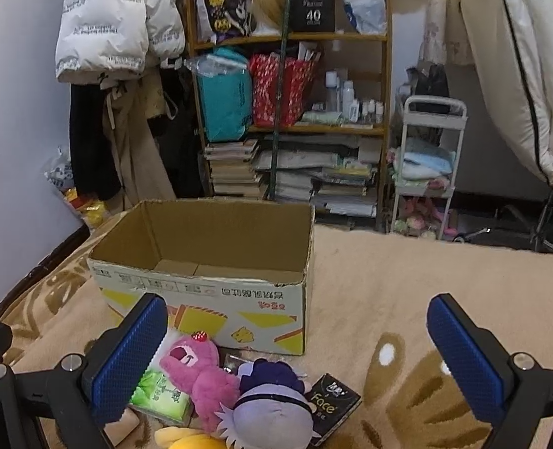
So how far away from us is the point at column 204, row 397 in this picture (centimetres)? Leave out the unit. 23.1
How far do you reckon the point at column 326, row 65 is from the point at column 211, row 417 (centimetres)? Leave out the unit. 122.6
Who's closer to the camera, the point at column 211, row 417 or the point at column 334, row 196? point at column 211, row 417
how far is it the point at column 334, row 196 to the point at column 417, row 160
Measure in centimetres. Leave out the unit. 37.6
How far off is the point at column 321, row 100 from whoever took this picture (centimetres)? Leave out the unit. 114.2
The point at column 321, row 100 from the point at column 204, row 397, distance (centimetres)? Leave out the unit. 113.8
